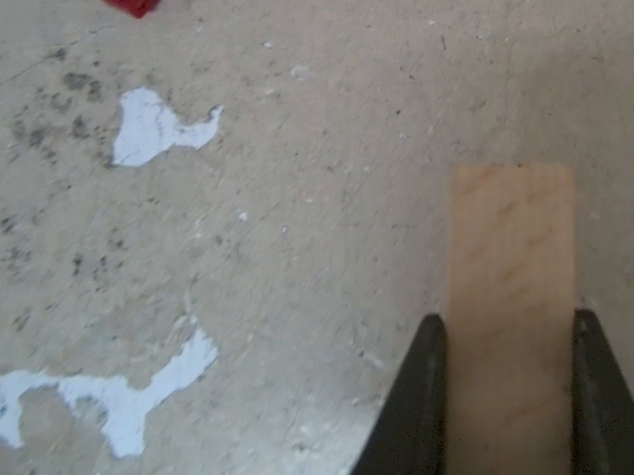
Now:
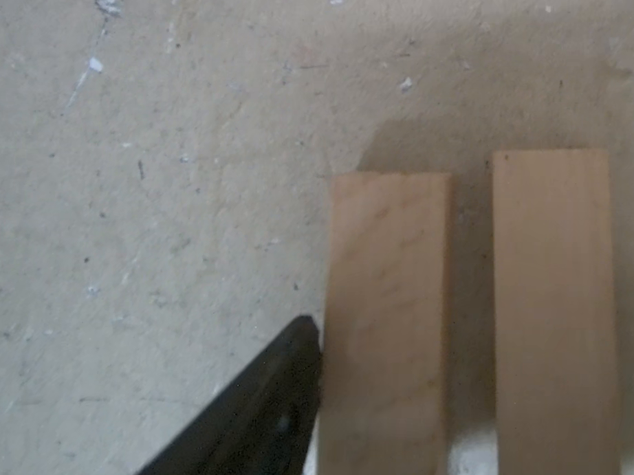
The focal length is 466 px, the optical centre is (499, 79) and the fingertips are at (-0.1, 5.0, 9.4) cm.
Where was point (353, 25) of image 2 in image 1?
out of view
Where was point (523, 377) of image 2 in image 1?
out of view
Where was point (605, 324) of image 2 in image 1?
out of view
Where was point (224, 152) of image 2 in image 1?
[513, 33]
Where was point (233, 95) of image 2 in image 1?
out of view
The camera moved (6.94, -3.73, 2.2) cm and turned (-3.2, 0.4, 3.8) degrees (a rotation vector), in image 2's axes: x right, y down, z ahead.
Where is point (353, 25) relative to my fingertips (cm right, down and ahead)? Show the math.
Same point in image 1: out of view, so can't triangulate
Depth ~ 11.7 cm
Right of the camera = (x - centre x) * depth / focal length = (353 - 499) * 11.7 / 466 = -3.7 cm
Down from the camera = (y - centre y) * depth / focal length = (25 - 79) * 11.7 / 466 = -1.4 cm
From the fingertips = (right, down, depth) - fingertips = (-3.7, -1.4, 11.7) - (-0.1, 5.0, 9.4) = (-3.6, -6.4, 2.3) cm
Would the fingertips close on that exact spot? no
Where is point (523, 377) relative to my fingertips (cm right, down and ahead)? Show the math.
Same point in image 1: out of view, so can't triangulate
Depth ~ 9.3 cm
Right of the camera ~ 0.5 cm
Down from the camera ~ 5.6 cm
From the fingertips = (right, down, depth) - fingertips = (0.5, 5.6, 9.3) - (-0.1, 5.0, 9.4) = (0.6, 0.6, -0.1) cm
Would the fingertips close on that exact spot? yes
